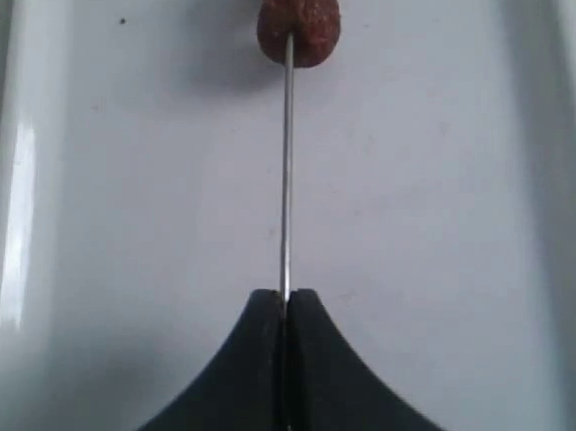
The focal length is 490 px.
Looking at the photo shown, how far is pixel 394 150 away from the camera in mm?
159

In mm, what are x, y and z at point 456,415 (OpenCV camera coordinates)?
(47, 56, 143)

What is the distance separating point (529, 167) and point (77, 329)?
0.497 ft

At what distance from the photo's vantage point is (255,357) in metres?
0.086

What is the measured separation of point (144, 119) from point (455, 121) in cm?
10.6

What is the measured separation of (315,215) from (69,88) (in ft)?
0.339

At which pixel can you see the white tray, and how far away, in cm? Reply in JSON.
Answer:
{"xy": [444, 219], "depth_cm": 15.3}

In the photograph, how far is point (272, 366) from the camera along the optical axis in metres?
0.087

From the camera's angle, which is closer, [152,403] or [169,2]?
[152,403]

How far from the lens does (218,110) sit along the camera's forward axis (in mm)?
170

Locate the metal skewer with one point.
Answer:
(285, 168)

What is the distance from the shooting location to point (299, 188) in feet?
0.528

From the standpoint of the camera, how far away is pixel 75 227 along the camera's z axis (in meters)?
0.170

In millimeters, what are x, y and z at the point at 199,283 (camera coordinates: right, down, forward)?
(-28, 22, 160)

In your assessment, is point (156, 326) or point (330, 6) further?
point (156, 326)

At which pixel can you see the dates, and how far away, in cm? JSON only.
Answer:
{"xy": [301, 19], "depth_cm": 13.2}

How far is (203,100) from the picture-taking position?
17.2 cm

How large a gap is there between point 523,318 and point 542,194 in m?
0.037

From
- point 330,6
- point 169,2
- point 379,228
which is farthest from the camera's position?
point 169,2

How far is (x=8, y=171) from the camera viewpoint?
0.171 metres
